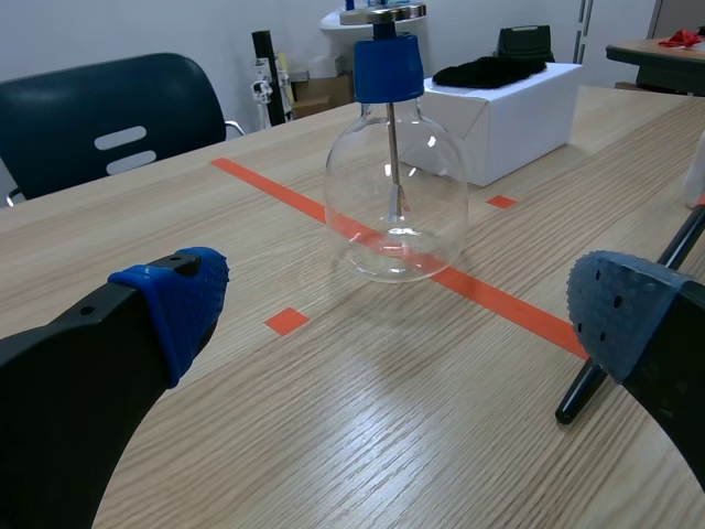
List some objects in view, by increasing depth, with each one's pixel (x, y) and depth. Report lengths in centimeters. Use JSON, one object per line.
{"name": "black rod", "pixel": [590, 377], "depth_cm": 19.8}
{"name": "clear glass flask", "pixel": [396, 186], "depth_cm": 24.6}
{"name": "white box", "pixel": [498, 132], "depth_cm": 38.1}
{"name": "black fuzzy cloth", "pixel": [487, 73], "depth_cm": 41.1}
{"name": "red cloth", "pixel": [683, 38], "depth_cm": 82.7}
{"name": "dark chair", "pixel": [65, 128], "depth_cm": 84.4}
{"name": "black rod", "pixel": [263, 49], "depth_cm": 179.8}
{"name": "dark chair", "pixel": [520, 42], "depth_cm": 228.7}
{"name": "cardboard box", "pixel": [303, 108], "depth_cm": 241.6}
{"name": "white box", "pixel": [320, 66], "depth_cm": 255.7}

